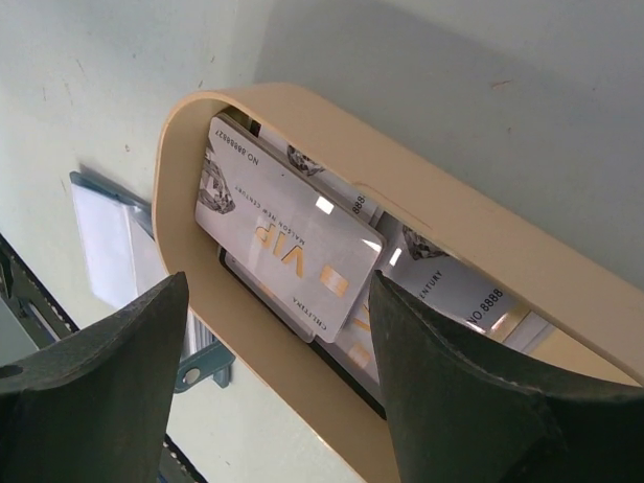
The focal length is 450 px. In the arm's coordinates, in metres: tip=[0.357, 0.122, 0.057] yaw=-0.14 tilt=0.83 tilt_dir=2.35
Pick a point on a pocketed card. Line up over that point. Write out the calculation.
Pocketed card: at (306, 248)
Going straight down, the gripper lands at: (314, 261)
Offset right in the image ~ -0.005 m
Offset up in the image ~ 0.003 m
Image right, in the arm's axes = (cos(yaw), sin(yaw)) = (cos(-0.14), sin(-0.14)) = (0.990, -0.140)
Image up, in the arm's axes = (-sin(yaw), cos(yaw)) = (0.140, 0.990)
Move = offset right * image right + offset up * image up = -0.005 * (0.990, -0.140) + 0.003 * (0.140, 0.990) = (-0.005, 0.004) m
New position = tip + move = (0.357, 0.122) + (-0.005, 0.004) = (0.352, 0.126) m
Length of the move = sqrt((-0.005)**2 + 0.004**2) = 0.006 m
Lined up already (within 0.02 m)? 0.006 < 0.02, so yes
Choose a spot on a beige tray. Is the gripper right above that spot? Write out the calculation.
Beige tray: at (612, 320)
Going straight down, the gripper lands at: (314, 261)
Offset right in the image ~ 0.087 m
Offset up in the image ~ 0.017 m (measured in the arm's xy plane; from this camera angle, the point appears below the landing spot)
Image right, in the arm's axes = (cos(yaw), sin(yaw)) = (cos(-0.14), sin(-0.14)) = (0.990, -0.140)
Image up, in the arm's axes = (-sin(yaw), cos(yaw)) = (0.140, 0.990)
Move = offset right * image right + offset up * image up = 0.087 * (0.990, -0.140) + 0.017 * (0.140, 0.990) = (0.089, 0.005) m
New position = tip + move = (0.357, 0.122) + (0.089, 0.005) = (0.446, 0.127) m
Length of the move = sqrt(0.089**2 + 0.005**2) = 0.089 m
Lined up (within 0.02 m)? 0.089 >= 0.02, so no
